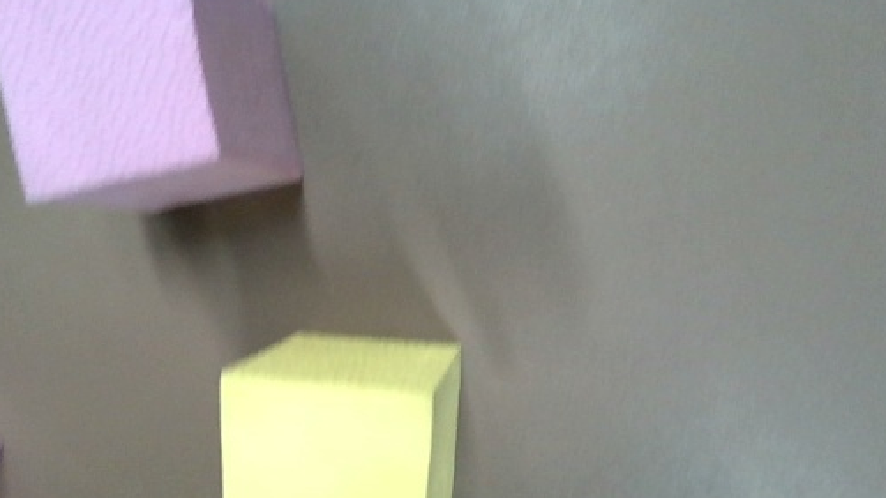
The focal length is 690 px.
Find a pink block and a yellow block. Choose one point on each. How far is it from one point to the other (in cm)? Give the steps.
Pink block: pixel (138, 55), depth ≈ 17.5 cm
Yellow block: pixel (337, 422), depth ≈ 18.5 cm
Offset across the image ≈ 10.8 cm
Depth offset = 18.5 − 17.5 = 1.0 cm
Straight-line distance = √(offset across the image² + depth offset²) = √(10.8² + 1.0²) = 10.8 cm
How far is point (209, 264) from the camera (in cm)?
24.9
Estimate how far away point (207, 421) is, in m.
0.26
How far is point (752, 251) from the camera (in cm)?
21.5
